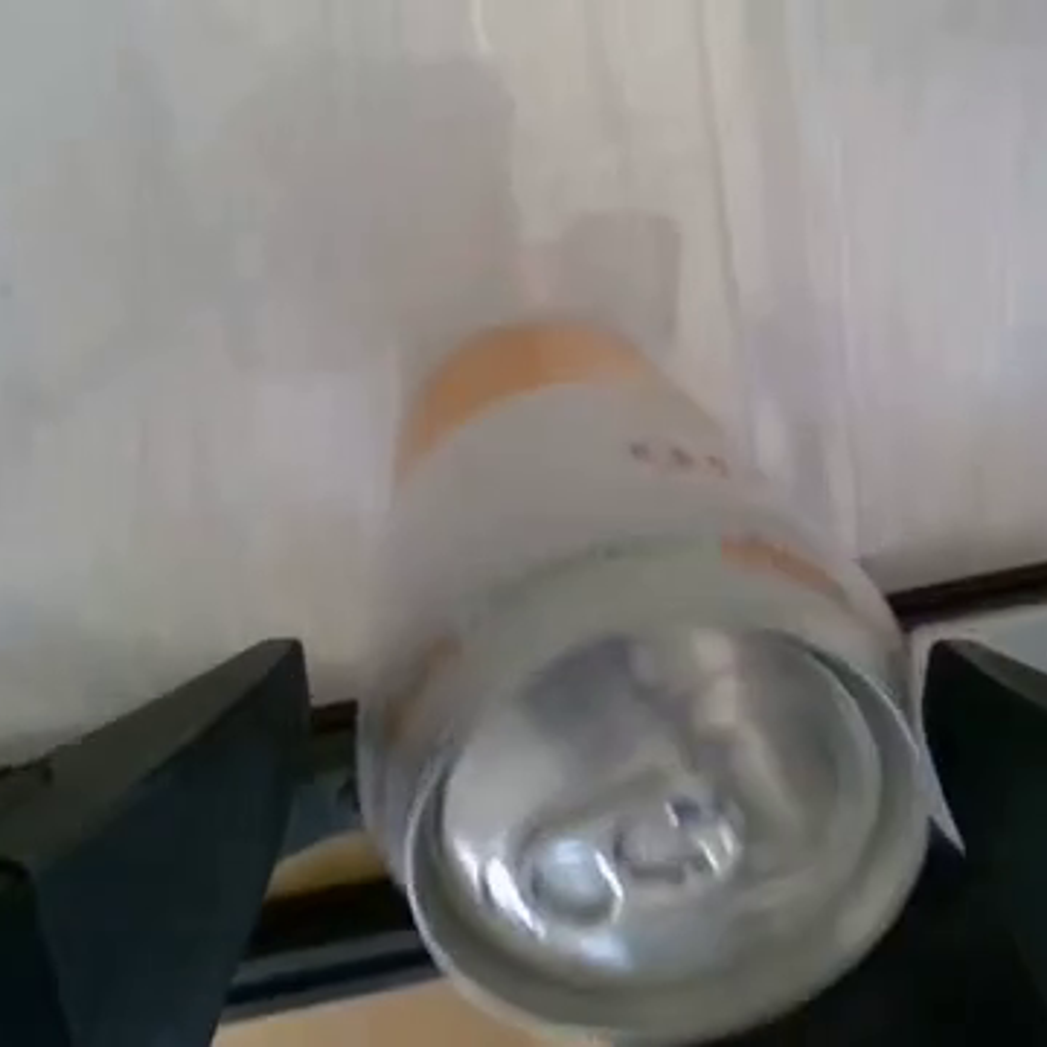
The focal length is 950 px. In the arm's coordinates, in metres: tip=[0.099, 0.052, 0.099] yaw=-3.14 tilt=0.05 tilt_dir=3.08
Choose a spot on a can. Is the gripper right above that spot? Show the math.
Can: pixel (699, 856)
Going straight down, the gripper lands at: (636, 681)
Error right in the picture ≈ 0.007 m
Error up in the picture ≈ -0.017 m
Picture right, in the arm's axes = (cos(yaw), sin(yaw)) = (cos(-3.14), sin(-3.14)) = (-1.000, -0.002)
Picture up, in the arm's axes = (-sin(yaw), cos(yaw)) = (0.002, -1.000)
Move = error right × picture right + error up × picture up = 0.007 × (-1.000, -0.002) + (-0.017) × (0.002, -1.000) = (-0.007, 0.017) m
New position = tip + move = (0.099, 0.052) + (-0.007, 0.017) = (0.092, 0.069) m
Distance to move = √((-0.007)² + 0.017²) = 0.018 m
Lined up (within 0.02 m)? 0.018 < 0.02, so yes
